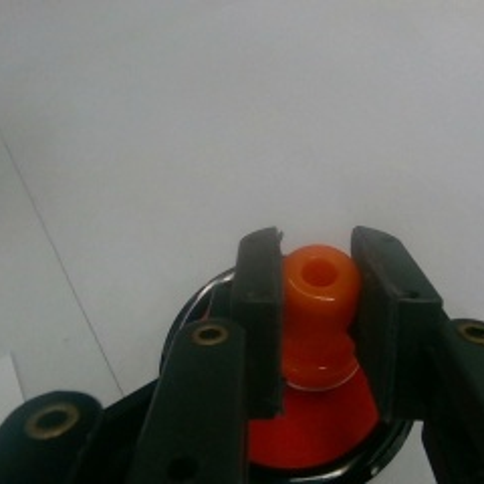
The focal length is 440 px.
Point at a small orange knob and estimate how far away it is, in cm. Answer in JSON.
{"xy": [321, 273], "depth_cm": 9.5}
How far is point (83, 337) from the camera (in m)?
0.137
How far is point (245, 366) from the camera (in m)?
0.063
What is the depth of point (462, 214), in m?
0.163
